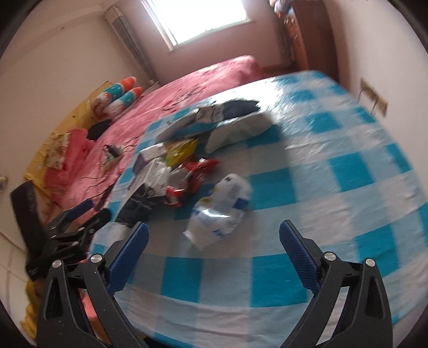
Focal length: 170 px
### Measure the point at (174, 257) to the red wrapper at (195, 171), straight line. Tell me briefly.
Approximately 12.6 centimetres.

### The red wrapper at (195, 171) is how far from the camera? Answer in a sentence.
Its depth is about 24.4 centimetres.

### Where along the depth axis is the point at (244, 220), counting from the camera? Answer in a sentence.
I'd estimate 18.7 centimetres.

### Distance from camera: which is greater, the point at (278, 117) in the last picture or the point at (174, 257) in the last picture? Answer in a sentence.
The point at (278, 117) in the last picture is deeper.

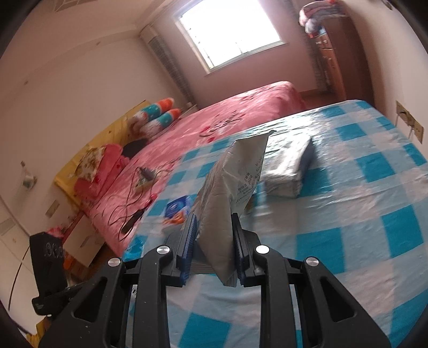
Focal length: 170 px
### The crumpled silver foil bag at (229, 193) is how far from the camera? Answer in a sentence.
Its depth is about 10.8 centimetres.

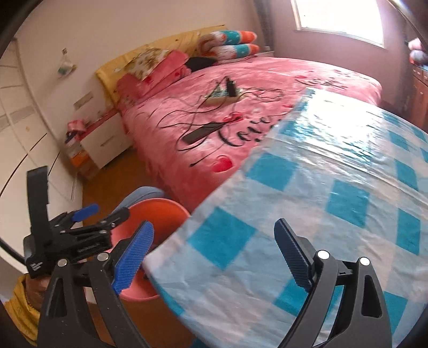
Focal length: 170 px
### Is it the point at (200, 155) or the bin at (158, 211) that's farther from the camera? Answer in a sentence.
It would be the point at (200, 155).

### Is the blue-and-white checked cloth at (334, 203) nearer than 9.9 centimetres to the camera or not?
No.

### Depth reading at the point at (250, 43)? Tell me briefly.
158.5 centimetres from the camera.

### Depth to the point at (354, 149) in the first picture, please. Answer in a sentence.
The camera is 17.2 centimetres from the point at (354, 149) in the first picture.

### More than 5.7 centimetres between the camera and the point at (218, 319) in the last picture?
Yes.

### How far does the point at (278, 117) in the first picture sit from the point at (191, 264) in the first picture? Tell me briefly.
About 28.5 centimetres apart.

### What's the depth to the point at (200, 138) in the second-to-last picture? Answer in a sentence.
The point at (200, 138) in the second-to-last picture sits about 95.3 centimetres away.

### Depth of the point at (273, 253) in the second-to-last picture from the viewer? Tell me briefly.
7.1 centimetres or so.

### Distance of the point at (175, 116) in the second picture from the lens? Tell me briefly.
Looks like 215.4 centimetres.

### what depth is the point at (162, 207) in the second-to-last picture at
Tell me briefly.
37.9 centimetres or so.

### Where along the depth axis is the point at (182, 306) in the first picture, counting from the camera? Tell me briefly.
Approximately 14.3 centimetres.

